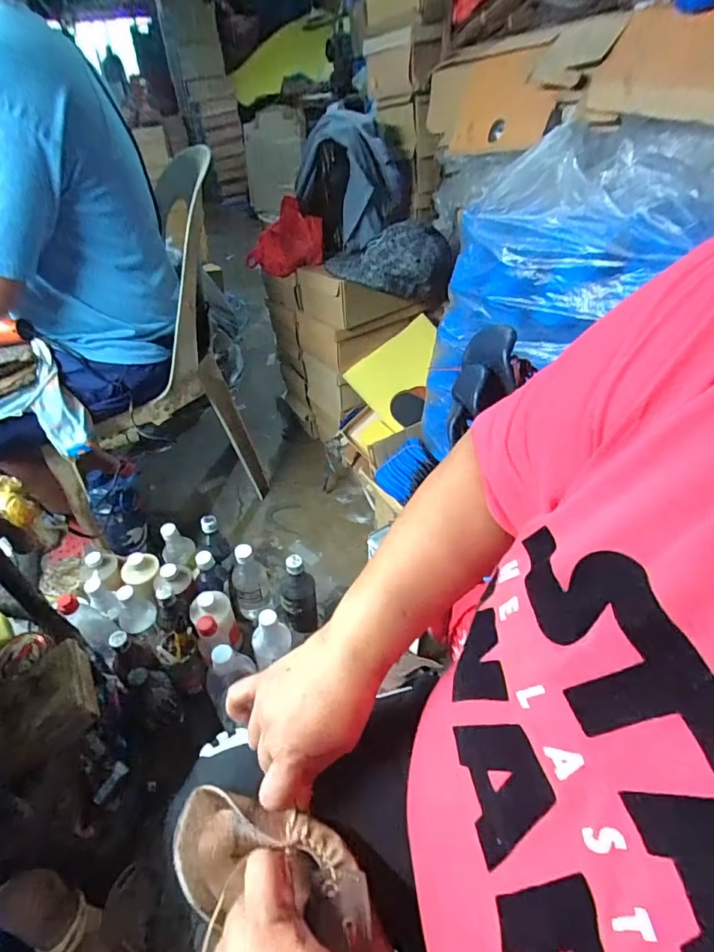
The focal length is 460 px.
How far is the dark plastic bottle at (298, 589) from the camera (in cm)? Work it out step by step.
Edges: (293, 554), (301, 633)
True size ≈ 15.3 cm
Size in the image = √((301 - 293)² + (633 - 554)²) = 79 px
Distance from the camera = focal length × true size / size in the image = 460 × 15.3 / 79 = 89.1 cm
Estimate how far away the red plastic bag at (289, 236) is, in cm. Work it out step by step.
Edges: (296, 197), (251, 268)
True size ≈ 19.0 cm
Size in the image = √((296 - 251)² + (268 - 197)²) = 84 px
Distance from the camera = focal length × true size / size in the image = 460 × 19.0 / 84 = 104.0 cm
